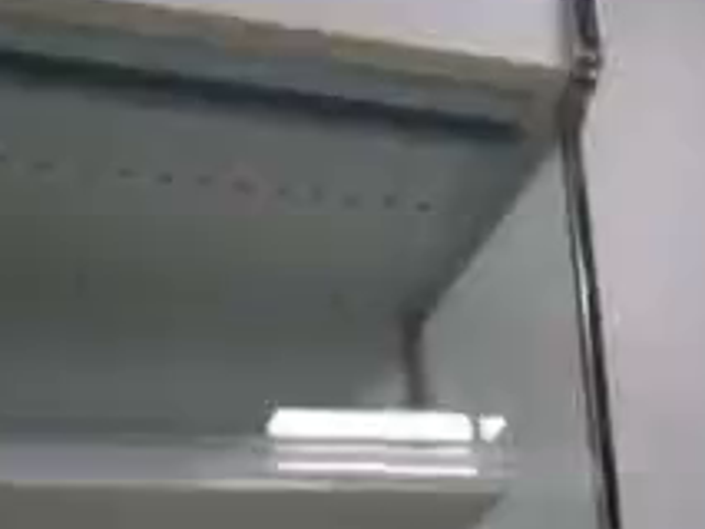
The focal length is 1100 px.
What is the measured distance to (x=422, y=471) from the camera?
1057 mm

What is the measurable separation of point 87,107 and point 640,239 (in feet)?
3.623

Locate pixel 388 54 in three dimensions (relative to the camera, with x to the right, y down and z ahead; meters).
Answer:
(0.039, -0.199, 1.074)

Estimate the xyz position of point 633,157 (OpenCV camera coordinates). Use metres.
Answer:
(0.524, -0.199, 2.002)

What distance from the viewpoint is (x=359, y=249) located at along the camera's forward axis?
1.389 metres

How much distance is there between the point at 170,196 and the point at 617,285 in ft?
2.951

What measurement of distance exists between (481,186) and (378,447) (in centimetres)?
34.9

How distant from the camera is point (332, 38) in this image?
1.057 meters

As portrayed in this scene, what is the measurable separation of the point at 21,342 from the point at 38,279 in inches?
3.28

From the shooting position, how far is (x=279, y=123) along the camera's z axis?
3.852 feet

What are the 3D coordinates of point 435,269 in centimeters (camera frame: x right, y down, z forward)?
(11.1, 0.8, 142.1)

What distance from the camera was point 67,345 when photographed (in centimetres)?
144.4

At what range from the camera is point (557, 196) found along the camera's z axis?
1.129 m

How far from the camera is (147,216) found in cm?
132.6

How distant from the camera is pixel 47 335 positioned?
1.441 metres

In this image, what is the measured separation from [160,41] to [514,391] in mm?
503

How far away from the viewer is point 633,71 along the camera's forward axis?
208.3cm
